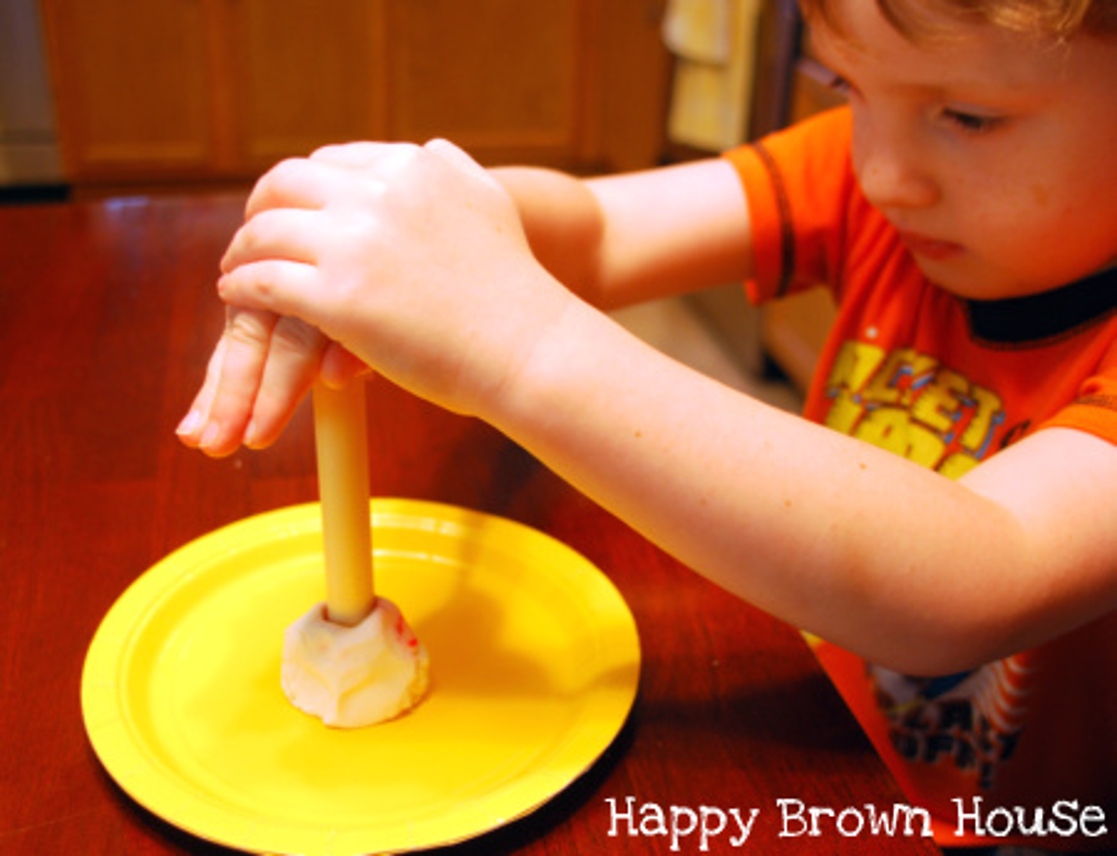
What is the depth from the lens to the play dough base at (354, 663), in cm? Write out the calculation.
Opposite edges: (280, 663), (429, 663)
Actual span parallel to the image plane ~ 6.9 cm
Span in pixels = 429 - 280 = 149 px
Focal length ~ 1120 px
Depth = focal length * actual span / span in pixels = 1120 * 6.9 / 149 = 51.9 cm
